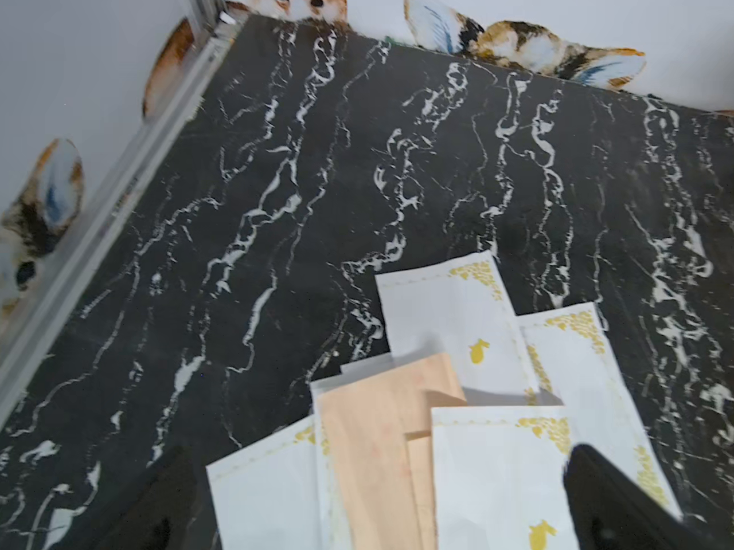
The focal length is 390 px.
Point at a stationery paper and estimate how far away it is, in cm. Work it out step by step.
Position in the image: (262, 480)
Edges: (215, 516), (317, 509)
Size in the image = √((317 - 215)² + (516 - 509)²) = 102 px
True size ≈ 6.7 cm
Depth = focal length × true size / size in the image = 390 × 6.7 / 102 = 25.6 cm
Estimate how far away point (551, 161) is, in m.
0.398
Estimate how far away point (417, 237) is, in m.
0.353
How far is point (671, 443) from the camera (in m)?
0.285
